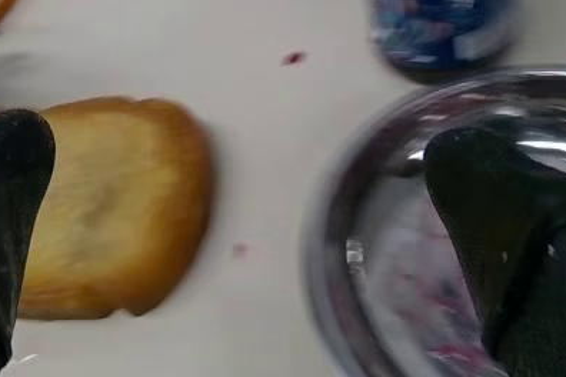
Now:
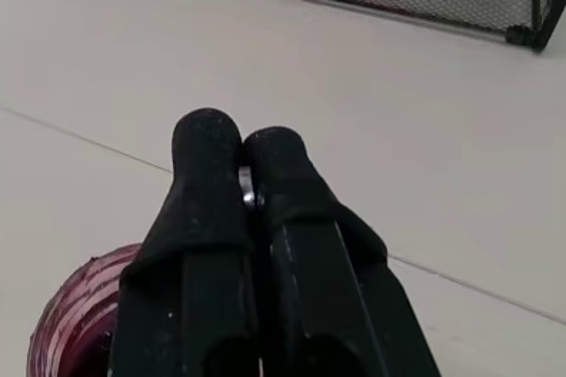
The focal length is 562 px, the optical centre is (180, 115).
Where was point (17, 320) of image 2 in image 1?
[302, 16]
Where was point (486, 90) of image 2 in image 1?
out of view
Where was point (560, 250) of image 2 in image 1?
out of view
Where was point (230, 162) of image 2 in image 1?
on the gripper
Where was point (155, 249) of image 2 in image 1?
on the gripper
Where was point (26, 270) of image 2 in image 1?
out of view
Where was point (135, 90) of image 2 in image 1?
out of view
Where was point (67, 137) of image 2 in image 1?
out of view
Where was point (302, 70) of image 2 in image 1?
out of view
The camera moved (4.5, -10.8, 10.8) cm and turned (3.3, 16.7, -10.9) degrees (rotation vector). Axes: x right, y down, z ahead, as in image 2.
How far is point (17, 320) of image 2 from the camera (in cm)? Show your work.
Same point in image 1: (302, 16)
Lens distortion: small
Without the rotation = (302, 16) rotated by (-3.3, -16.7, 10.9) degrees = (150, 60)
Shift in y = 60 - 320 = -260 px
Pixels from centre = 60 - 115 = -55 px
Depth = (focal length * move down - pixels from centre * move ahead) / shift = (562 * (-10.8) - (-55) * 10.8) / (-260) = (-6069.6 - (-594)) / (-260) = -5475.6 / (-260) = 21.1 cm
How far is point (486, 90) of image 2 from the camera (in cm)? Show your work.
Same point in image 1: out of view, so can't triangulate
Depth by eye: about 28.7 cm
